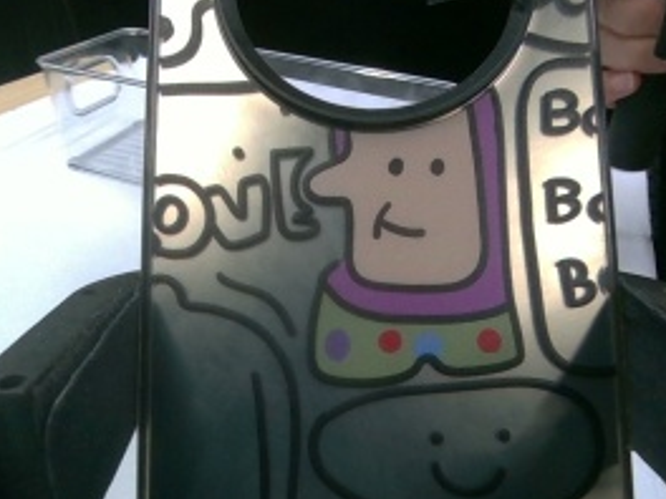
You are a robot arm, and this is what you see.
Of pixel column 558, row 316 and pixel column 44, row 160, the lower depth value goes to pixel column 558, row 316.
The 3D distance between pixel column 44, row 160 and pixel column 339, row 288 comes to 0.372 m.
The depth of pixel column 336, row 472 is 0.069 m.
The camera's distance to pixel column 432, row 490 comes out to 0.070 m.
The estimated depth of pixel column 372, row 235 from the camera is 0.075 m.
Of pixel column 339, row 288 and pixel column 117, row 86, nearest the camera position is pixel column 339, row 288.
